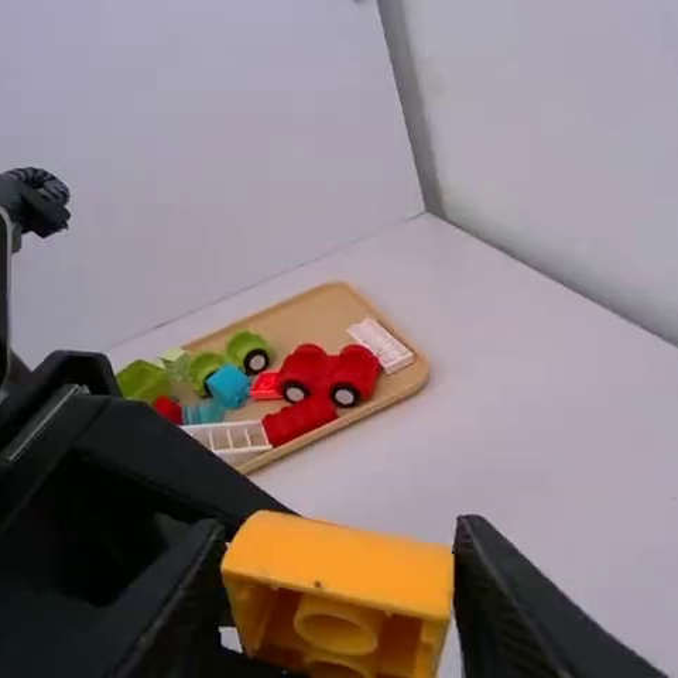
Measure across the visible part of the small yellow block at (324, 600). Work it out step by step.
Real size ≈ 3.3 cm
Edges: (223, 580), (447, 625)
Size in the image = √((447 - 223)² + (625 - 580)²) = 228 px
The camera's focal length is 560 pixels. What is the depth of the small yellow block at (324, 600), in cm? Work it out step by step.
Distance = focal length · real size / size in the image = 560 · 3.3 / 228 = 8.1 cm
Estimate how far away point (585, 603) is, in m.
0.311
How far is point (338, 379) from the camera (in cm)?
50.4
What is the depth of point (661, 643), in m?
0.284
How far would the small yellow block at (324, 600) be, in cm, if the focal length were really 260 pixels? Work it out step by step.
Distance = focal length · real size / size in the image = 260 · 3.3 / 228 = 3.8 cm
